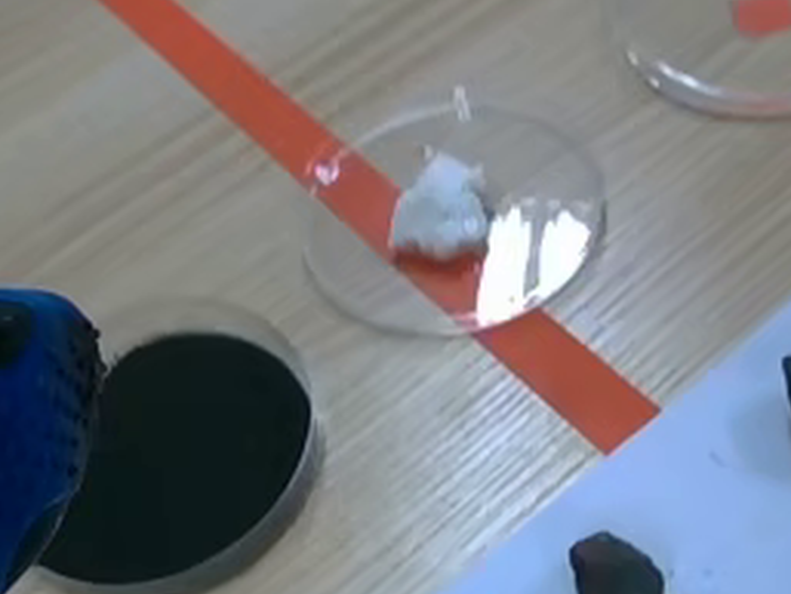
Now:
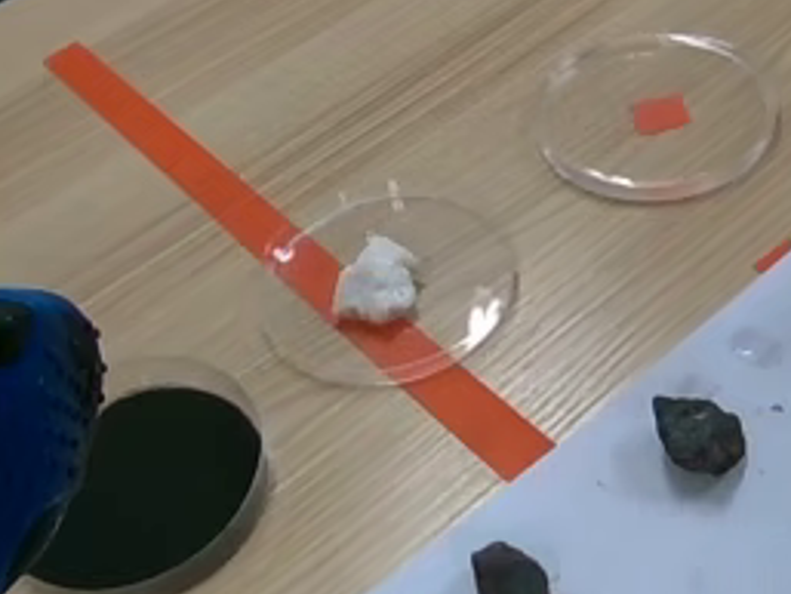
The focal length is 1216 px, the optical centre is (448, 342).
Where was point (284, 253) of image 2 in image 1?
[328, 173]
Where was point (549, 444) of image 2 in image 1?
[652, 409]
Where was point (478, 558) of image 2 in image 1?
[578, 552]
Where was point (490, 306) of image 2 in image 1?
[575, 239]
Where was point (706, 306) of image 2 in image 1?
out of view
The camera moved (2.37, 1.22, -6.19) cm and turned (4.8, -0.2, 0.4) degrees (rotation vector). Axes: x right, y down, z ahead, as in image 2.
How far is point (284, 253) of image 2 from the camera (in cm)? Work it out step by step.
Same point in image 1: (328, 173)
Lens distortion: small
With the camera's turn undone = (328, 173) rotated by (-4.8, 0.2, -0.4) degrees = (332, 277)
Parallax in x = 332 - 284 = 48 px
Pixels from centre = 332 - 448 = -116 px
Depth = (focal length × move right - pixels from centre × move ahead) / parallax = (1216 × 2.37 - (-116) × (-6.19)) / 48 = (2881.92 - 718.04) / 48 = 2163.88 / 48 = 45.1 cm
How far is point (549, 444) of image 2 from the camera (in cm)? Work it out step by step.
Same point in image 1: (652, 409)
Lens distortion: small
With the camera's turn undone = (652, 409) rotated by (-4.8, 0.2, -0.4) degrees = (659, 511)
Parallax in x = 659 - 549 = 110 px
Pixels from centre = 659 - 448 = 211 px
Depth = (focal length × move right - pixels from centre × move ahead) / parallax = (1216 × 2.37 - 211 × (-6.19)) / 110 = (2881.92 - (-1306.09)) / 110 = 4188.01 / 110 = 38.1 cm
